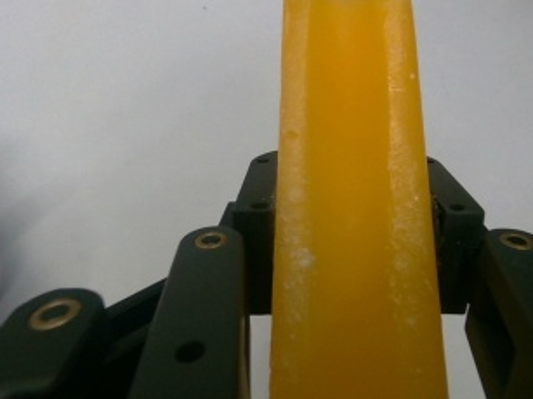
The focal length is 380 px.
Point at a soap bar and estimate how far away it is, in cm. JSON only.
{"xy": [356, 330], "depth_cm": 6.9}
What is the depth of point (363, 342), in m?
0.069
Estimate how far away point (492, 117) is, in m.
0.251
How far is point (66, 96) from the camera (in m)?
0.235
